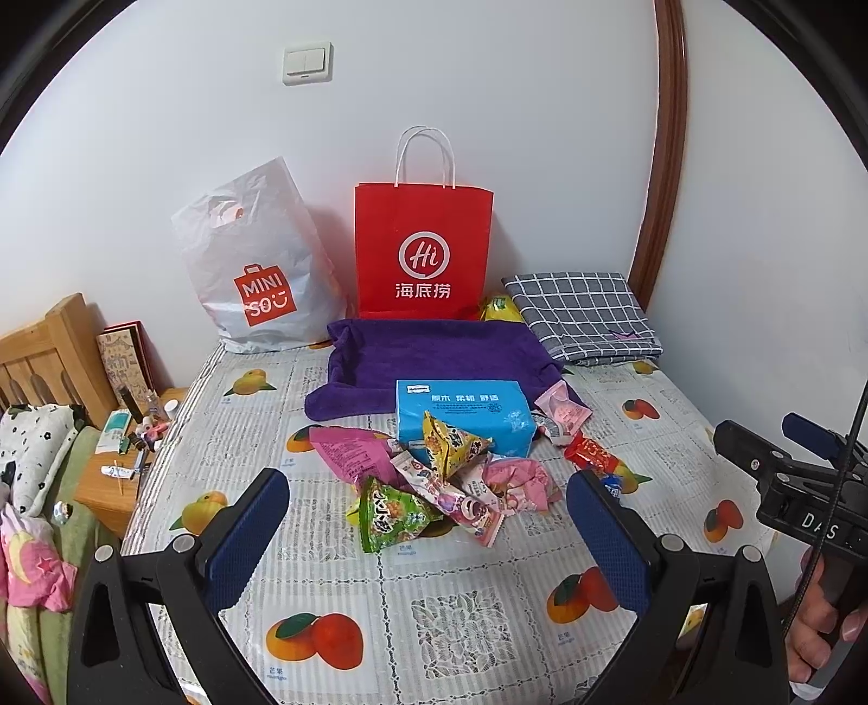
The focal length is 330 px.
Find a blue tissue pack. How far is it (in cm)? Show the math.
Location: (483, 407)
Edge pixels: (397, 421), (534, 421)
Span in the image = 534 - 397 = 137 px
True span: about 15.2 cm
Distance from the camera = focal length * true span / span in the image = 330 * 15.2 / 137 = 36.6 cm
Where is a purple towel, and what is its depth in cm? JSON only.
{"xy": [375, 353], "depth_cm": 55.5}
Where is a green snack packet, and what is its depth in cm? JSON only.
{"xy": [393, 517], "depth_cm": 27.0}
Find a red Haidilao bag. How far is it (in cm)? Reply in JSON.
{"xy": [420, 236], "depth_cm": 51.1}
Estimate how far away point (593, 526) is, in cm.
8.6
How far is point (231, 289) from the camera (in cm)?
47.2
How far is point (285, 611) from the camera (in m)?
0.216
